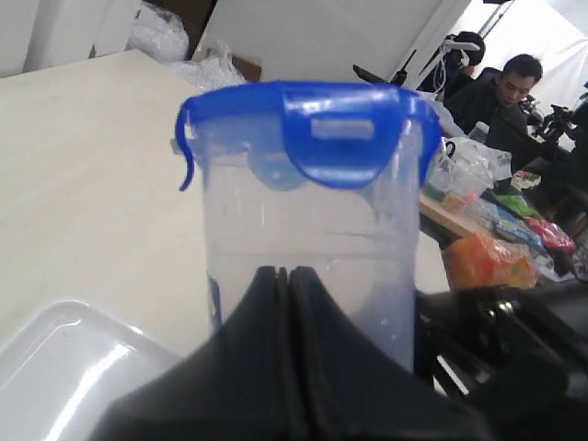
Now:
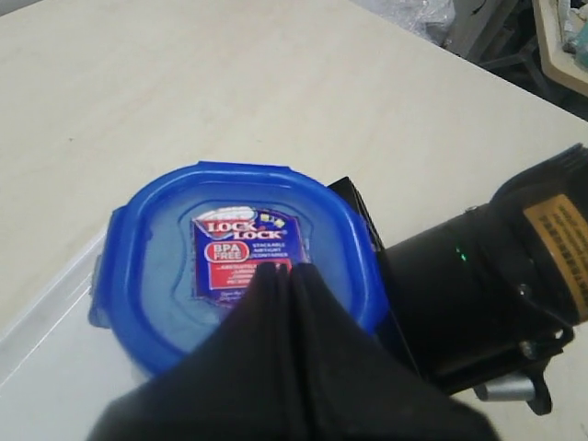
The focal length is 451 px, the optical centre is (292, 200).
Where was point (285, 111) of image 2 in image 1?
[199, 235]
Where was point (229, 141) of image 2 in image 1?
[151, 259]
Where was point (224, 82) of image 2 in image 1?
[145, 206]
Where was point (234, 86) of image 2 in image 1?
[154, 210]
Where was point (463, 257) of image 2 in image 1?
hidden
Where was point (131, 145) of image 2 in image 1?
[60, 260]
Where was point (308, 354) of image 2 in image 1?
on the gripper
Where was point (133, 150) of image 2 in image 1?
[63, 265]
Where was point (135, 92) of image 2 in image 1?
[65, 211]
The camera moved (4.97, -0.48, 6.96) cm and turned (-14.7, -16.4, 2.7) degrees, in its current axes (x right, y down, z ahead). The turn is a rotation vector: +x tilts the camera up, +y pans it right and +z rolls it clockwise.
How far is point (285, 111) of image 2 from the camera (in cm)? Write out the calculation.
In image 1: (199, 235)
Lens distortion: small
With the camera's turn undone = (199, 235) rotated by (14.7, 16.4, -2.7) degrees = (329, 119)
Disparity in x = 329 - 285 = 44 px
Pixels from centre = 329 - 292 = 37 px
Depth = (focal length * move right - pixels from centre * move ahead) / disparity = (451 * 4.97 - 37 * 6.96) / 44 = (2241.47 - 257.52) / 44 = 1983.95 / 44 = 45.1 cm
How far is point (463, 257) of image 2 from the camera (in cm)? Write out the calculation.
In image 1: hidden, so can't triangulate
Depth by eye ~ 16.6 cm
